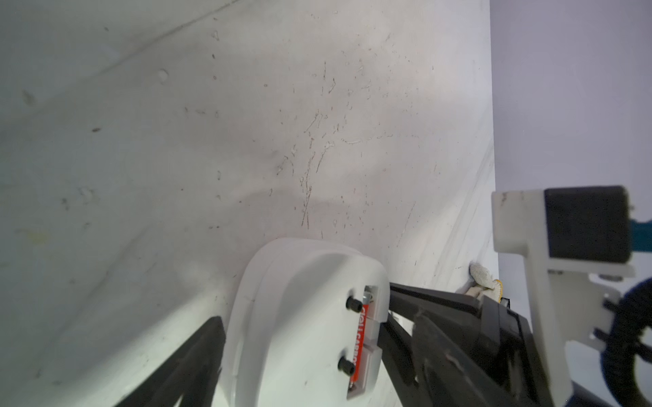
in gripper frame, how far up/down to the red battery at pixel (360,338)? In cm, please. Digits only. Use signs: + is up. -3.8
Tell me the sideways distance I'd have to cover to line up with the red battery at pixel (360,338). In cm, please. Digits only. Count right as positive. +2.2
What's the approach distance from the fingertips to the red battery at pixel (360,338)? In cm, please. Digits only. 2.2
